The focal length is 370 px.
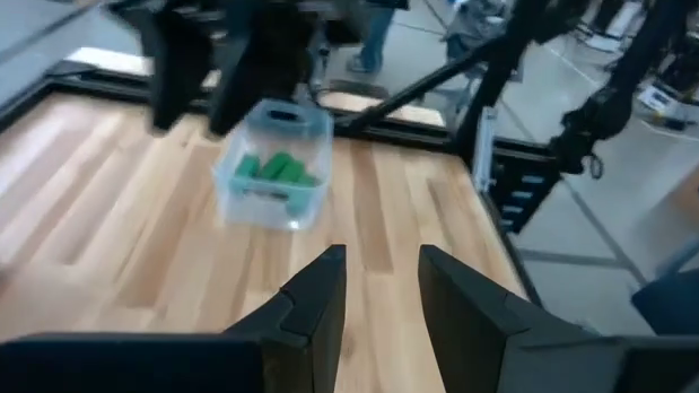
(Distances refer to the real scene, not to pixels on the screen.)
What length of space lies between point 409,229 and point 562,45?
18.656 feet

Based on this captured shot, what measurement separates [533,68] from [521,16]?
3.908 metres

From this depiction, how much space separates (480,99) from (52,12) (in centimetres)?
359.8

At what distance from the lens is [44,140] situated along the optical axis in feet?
1.675

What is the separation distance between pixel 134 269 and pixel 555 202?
2455mm

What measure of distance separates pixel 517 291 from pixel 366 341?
231mm

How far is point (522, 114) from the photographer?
2.900 m

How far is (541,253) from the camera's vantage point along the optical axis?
1894mm

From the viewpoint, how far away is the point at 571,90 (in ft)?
11.763

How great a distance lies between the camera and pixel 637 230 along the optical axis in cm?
226.2

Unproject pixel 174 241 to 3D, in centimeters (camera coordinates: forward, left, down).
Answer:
(43.1, 20.6, 5.3)

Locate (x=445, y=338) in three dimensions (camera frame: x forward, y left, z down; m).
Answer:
(0.084, -0.022, 0.033)

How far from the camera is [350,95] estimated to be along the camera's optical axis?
79.7 centimetres

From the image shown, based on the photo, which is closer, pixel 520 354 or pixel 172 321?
pixel 520 354

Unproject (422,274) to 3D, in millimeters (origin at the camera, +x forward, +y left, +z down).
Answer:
(101, -20, 22)

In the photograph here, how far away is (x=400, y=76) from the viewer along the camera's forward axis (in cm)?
291.6

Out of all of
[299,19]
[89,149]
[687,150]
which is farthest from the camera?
[687,150]

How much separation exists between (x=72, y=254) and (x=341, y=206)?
325 mm

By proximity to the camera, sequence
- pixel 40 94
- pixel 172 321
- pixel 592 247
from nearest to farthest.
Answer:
1. pixel 172 321
2. pixel 40 94
3. pixel 592 247

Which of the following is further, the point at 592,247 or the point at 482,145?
the point at 592,247

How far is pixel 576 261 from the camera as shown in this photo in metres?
1.905

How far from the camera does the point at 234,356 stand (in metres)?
0.035

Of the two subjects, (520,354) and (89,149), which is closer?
(520,354)
